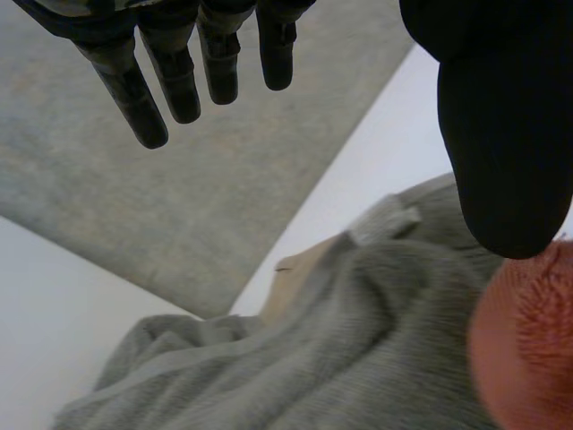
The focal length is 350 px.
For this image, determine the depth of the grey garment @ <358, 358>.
Its depth is about 14.5cm.
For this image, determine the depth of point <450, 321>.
Its depth is about 13.0cm.
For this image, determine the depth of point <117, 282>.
Its depth is about 51.6cm.
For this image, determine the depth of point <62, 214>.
Its depth is about 50.6cm.
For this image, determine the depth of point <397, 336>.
Its depth is about 13.4cm.
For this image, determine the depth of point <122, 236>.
Its depth is about 52.9cm.
